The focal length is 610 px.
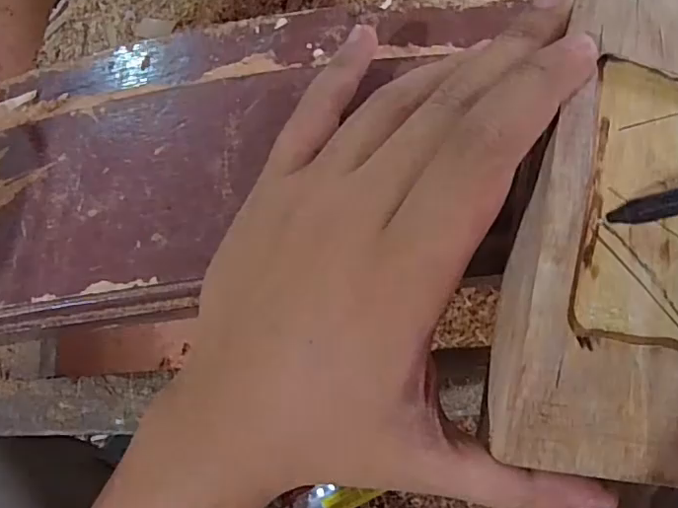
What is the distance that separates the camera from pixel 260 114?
0.239m

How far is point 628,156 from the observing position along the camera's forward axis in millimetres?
170

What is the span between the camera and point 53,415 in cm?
27.2

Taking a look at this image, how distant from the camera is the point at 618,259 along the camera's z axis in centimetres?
16.5

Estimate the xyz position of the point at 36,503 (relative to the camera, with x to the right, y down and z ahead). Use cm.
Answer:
(-19.3, 14.1, 31.6)

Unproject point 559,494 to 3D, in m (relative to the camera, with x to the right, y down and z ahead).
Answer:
(0.065, 0.072, 0.163)

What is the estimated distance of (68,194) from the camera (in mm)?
238

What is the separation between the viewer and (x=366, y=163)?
18.2 centimetres

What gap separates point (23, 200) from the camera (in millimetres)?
239

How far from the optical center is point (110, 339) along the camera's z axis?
33.9 cm

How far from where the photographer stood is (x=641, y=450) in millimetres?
149

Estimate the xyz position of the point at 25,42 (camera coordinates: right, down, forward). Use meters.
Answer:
(-0.250, -0.171, 0.412)
